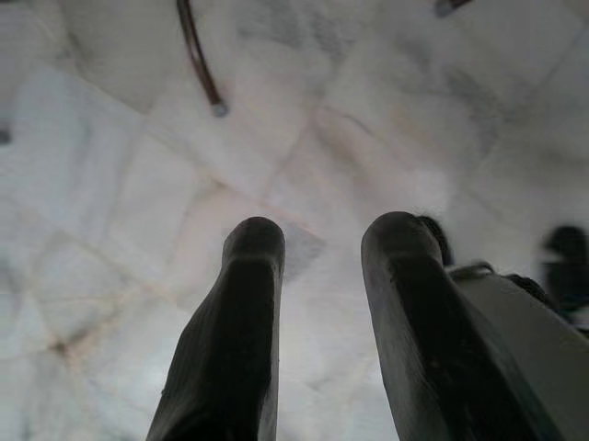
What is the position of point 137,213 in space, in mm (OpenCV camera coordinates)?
(-281, -13, 663)

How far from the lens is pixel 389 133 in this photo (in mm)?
582

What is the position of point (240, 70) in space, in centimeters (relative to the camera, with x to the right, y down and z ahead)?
(-9.1, -24.5, 60.9)

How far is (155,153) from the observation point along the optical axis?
646mm

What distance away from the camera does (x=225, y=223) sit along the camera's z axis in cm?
63.7

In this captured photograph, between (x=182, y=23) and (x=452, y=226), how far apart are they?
495 millimetres

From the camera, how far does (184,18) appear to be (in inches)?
20.41

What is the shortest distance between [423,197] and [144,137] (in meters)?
0.48

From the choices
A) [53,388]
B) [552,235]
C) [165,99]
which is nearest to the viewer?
[552,235]

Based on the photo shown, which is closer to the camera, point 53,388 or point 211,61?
point 211,61

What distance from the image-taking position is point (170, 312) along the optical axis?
66.6 cm

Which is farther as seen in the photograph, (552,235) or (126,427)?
(126,427)

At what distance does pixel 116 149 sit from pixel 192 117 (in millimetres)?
155

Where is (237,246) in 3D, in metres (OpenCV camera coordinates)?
(-0.014, 0.006, 0.088)

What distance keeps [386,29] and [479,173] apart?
262 mm

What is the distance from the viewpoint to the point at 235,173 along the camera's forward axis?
626 millimetres

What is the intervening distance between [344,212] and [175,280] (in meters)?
0.32

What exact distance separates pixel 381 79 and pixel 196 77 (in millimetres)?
301

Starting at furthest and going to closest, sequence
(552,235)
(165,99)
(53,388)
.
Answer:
1. (53,388)
2. (165,99)
3. (552,235)

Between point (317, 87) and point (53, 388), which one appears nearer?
point (317, 87)

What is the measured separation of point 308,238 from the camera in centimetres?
61.7

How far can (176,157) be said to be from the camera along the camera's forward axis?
640 mm

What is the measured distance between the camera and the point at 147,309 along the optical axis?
67.3 centimetres
